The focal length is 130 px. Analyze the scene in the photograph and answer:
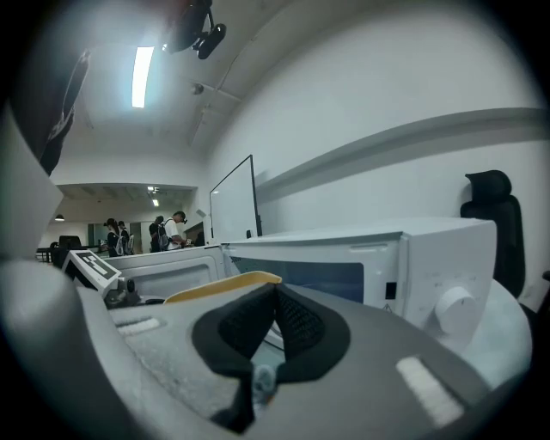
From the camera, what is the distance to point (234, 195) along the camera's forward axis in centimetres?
133.4

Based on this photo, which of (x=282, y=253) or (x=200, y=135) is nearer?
(x=282, y=253)

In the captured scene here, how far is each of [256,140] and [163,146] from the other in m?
2.35

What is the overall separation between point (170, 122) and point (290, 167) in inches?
101.93

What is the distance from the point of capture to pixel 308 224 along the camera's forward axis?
41.83 inches

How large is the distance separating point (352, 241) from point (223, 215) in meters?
1.60

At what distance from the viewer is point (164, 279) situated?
0.676ft

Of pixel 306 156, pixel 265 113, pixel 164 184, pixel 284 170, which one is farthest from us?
pixel 164 184

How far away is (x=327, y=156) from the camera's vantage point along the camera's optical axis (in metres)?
0.83

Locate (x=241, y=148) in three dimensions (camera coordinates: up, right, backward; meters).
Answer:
(0.929, -0.449, -1.550)

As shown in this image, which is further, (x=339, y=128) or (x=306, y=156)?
(x=306, y=156)

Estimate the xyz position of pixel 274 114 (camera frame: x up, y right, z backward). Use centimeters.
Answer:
(105.7, -0.8, -110.6)

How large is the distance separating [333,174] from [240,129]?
4.827 feet

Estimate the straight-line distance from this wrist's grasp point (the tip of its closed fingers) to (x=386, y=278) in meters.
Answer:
0.14

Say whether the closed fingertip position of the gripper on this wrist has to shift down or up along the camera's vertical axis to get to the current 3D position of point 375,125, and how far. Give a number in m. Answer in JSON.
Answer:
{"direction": "up", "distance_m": 0.605}

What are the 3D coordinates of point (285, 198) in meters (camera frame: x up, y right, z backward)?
(0.201, 0.099, -1.226)

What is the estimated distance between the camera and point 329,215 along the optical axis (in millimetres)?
935

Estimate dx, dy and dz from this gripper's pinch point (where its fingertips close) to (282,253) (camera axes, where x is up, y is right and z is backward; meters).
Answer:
(-0.003, 0.018, -0.097)

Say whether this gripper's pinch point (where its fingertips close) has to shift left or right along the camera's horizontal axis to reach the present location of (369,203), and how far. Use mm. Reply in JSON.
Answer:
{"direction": "right", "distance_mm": 614}

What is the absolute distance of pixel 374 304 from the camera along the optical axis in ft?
0.40

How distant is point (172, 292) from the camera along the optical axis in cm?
21.2

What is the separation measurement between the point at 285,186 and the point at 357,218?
0.69 m

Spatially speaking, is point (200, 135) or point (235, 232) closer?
point (235, 232)

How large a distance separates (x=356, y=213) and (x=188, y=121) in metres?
3.00

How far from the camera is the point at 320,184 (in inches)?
38.23

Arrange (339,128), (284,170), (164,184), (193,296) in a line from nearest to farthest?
(193,296) → (339,128) → (284,170) → (164,184)

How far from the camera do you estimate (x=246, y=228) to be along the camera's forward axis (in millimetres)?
1178
